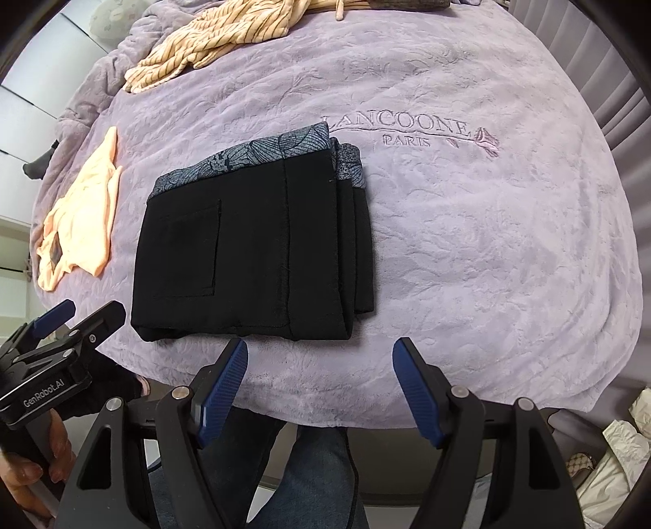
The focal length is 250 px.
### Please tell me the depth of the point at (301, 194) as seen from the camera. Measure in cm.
20.4 centimetres

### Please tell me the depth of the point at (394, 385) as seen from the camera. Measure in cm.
20.5 centimetres

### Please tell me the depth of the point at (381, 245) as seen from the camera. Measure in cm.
22.6 centimetres

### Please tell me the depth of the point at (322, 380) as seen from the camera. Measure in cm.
22.1 centimetres

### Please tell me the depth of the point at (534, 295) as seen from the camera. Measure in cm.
18.4 centimetres

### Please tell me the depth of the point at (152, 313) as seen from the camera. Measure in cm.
23.5 centimetres

